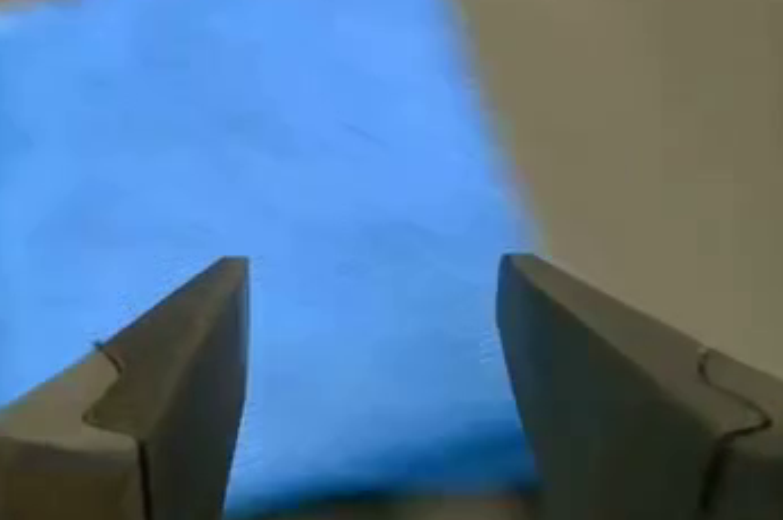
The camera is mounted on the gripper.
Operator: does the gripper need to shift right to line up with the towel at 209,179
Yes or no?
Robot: no
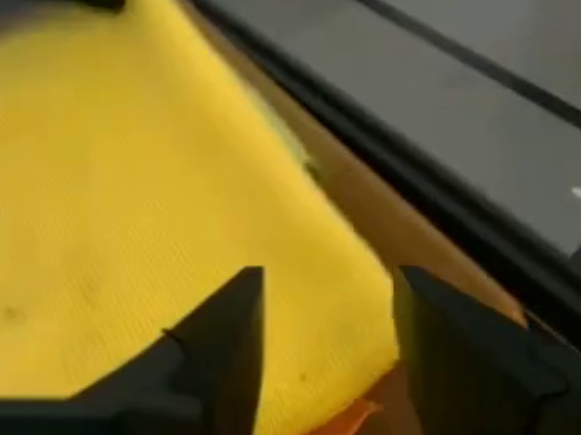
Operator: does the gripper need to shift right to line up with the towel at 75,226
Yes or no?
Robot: no
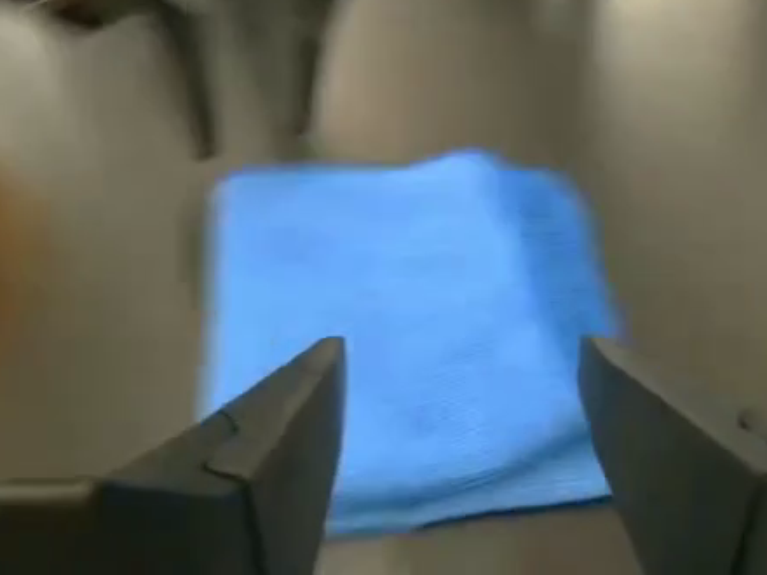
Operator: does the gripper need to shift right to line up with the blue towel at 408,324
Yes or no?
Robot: no
